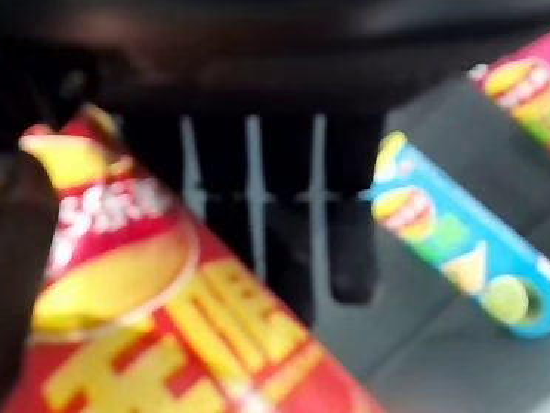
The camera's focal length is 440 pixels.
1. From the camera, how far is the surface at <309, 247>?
About 128 mm.
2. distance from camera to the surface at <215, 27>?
About 55 mm.
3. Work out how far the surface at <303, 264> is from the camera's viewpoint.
About 125 mm.
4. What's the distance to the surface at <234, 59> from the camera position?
About 61 mm.
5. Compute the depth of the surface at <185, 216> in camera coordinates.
About 95 mm.
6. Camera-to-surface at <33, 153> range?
About 64 mm.
